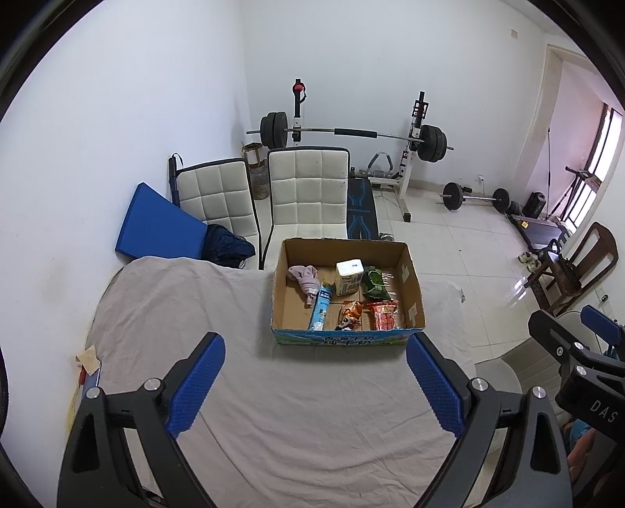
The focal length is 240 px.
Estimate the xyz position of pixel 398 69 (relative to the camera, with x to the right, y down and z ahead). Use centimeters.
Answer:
(69.9, -164.7, 138.7)

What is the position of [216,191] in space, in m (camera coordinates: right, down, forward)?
(-0.466, -0.360, 1.028)

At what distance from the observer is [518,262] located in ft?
5.510

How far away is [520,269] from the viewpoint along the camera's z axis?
1.620 metres

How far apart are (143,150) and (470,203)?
291.4 cm

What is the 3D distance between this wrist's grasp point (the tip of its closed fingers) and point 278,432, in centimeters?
41.9

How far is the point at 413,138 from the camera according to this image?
1.608 metres

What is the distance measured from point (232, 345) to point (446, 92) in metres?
2.413

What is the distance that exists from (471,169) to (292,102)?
1958 mm

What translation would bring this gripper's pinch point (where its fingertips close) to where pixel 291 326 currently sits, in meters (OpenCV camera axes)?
(-0.056, 0.107, 0.432)

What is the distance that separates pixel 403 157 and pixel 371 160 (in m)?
0.311

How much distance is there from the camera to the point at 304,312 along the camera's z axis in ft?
1.932

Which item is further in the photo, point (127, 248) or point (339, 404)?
point (127, 248)

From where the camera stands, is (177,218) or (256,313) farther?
(177,218)

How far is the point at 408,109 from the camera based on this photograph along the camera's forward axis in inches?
65.62

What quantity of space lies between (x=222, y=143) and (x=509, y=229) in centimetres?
292.7

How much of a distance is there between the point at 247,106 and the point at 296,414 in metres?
2.230

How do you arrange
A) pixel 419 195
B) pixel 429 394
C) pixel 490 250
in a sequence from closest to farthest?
pixel 429 394, pixel 490 250, pixel 419 195

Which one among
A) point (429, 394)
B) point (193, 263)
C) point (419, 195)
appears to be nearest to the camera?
point (429, 394)

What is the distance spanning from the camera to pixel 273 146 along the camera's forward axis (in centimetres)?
162.8

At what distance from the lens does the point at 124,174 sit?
0.628m

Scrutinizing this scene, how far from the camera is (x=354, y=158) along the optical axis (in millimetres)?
2053

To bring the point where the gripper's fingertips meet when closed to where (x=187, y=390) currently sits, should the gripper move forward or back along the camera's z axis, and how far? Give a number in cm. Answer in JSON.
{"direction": "back", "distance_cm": 5.5}

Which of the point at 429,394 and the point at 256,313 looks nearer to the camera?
the point at 429,394

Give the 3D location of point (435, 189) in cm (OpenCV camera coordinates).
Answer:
(133.2, -85.2, 229.2)

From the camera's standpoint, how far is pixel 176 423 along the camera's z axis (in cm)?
6.2

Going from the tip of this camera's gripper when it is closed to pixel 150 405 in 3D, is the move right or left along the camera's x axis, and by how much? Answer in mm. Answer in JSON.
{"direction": "left", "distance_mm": 58}
